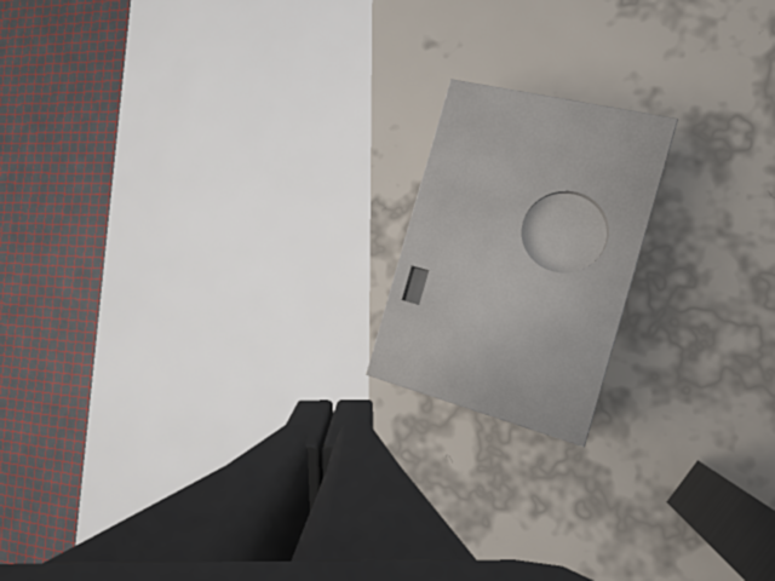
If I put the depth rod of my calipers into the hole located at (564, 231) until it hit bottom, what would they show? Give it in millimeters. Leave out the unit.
4
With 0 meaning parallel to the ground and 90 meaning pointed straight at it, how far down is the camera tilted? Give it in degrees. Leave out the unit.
78
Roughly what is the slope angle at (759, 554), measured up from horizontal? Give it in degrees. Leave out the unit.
90
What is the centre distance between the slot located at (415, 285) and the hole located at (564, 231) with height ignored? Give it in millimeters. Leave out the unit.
62
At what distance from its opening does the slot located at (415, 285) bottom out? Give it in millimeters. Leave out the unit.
10
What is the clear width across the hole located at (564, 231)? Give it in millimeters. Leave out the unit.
33
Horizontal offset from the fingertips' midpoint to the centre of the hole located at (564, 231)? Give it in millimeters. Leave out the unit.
104
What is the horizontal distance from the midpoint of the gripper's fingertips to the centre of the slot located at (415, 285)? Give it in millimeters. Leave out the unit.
52
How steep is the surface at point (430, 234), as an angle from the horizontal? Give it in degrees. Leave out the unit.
0
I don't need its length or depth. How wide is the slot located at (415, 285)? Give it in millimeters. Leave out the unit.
8
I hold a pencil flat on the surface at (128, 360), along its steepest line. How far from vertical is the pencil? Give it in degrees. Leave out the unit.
90
